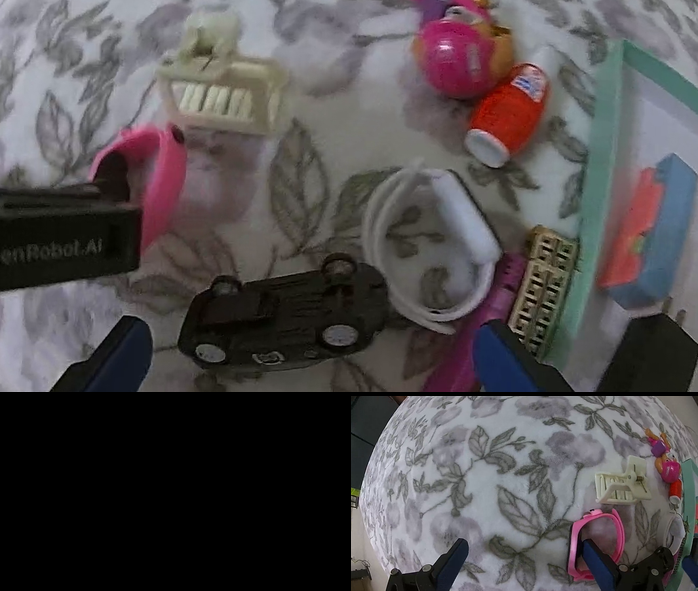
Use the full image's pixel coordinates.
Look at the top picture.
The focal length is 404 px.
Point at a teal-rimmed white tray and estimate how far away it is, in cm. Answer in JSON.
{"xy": [604, 149], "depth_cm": 14.2}
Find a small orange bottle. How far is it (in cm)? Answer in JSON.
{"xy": [509, 117], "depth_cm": 15.3}
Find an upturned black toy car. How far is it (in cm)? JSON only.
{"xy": [286, 326], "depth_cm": 12.5}
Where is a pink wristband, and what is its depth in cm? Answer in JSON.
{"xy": [158, 179], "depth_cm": 14.4}
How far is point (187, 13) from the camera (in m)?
0.204
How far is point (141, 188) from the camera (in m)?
0.171
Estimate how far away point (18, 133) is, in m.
0.191
